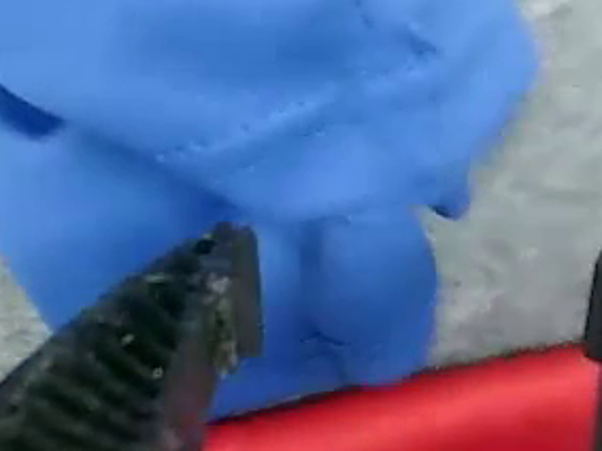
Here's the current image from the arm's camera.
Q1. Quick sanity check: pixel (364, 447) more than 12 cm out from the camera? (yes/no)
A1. yes

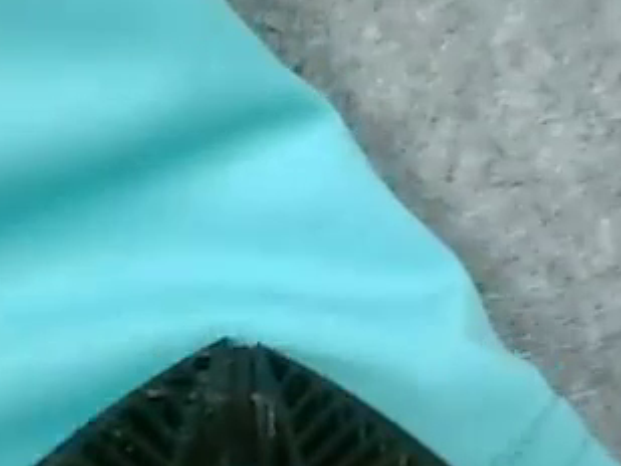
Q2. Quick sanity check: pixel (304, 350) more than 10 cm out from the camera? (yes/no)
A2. yes

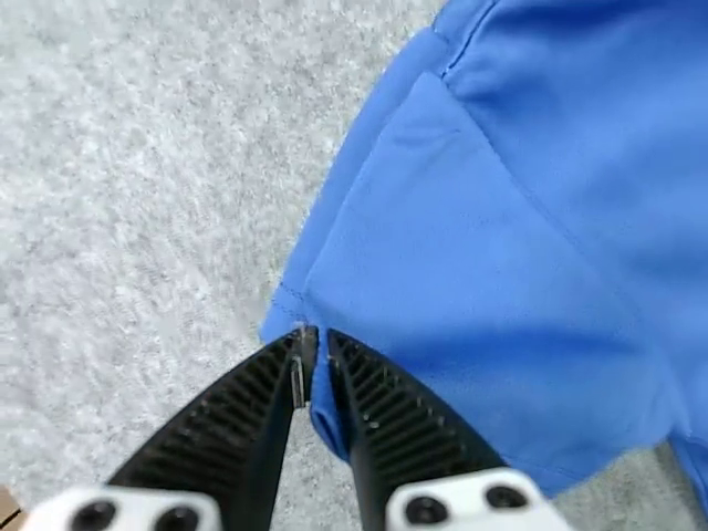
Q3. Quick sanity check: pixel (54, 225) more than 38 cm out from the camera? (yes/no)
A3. no

